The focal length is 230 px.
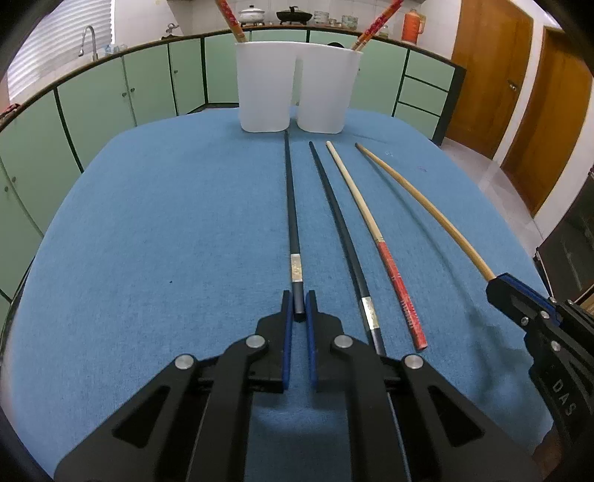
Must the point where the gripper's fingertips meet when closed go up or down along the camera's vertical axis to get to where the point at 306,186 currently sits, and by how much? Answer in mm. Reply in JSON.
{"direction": "up", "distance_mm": 86}

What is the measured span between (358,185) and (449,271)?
4.52 inches

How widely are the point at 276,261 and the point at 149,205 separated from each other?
0.438 feet

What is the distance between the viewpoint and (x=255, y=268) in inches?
5.64

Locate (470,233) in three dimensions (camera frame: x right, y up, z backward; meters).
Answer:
(0.173, 0.010, -0.181)

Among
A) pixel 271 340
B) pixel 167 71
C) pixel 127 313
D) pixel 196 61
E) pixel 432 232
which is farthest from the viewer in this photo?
pixel 196 61

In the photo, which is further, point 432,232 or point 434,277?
point 432,232

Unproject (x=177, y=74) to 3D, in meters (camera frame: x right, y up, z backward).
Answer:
(-0.954, 1.334, -1.237)

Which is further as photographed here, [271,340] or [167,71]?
[167,71]

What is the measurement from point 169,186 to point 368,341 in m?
0.21

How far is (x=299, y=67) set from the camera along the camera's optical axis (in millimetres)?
213

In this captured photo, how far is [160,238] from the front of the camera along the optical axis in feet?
0.50

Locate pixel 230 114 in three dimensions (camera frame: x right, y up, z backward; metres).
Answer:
(-0.112, 0.212, -0.319)

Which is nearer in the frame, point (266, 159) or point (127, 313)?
point (127, 313)

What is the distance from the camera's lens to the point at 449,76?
3.466 feet

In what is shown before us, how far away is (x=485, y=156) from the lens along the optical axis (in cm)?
180.5

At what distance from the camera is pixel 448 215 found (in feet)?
0.64

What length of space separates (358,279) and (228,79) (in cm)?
214.6

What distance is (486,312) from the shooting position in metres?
0.13

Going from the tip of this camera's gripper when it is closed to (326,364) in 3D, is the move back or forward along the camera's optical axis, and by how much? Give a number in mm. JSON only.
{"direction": "back", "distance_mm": 59}

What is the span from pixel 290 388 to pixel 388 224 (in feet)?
0.47

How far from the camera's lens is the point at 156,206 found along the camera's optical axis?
0.575ft

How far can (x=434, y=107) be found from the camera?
130.3cm

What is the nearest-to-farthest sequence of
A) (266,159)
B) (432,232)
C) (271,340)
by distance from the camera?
(271,340), (432,232), (266,159)

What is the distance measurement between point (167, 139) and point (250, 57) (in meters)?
0.16

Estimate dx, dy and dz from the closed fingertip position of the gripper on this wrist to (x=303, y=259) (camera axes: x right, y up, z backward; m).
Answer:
(0.003, 0.024, -0.020)

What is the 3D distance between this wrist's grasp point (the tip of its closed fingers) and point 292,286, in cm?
1.0
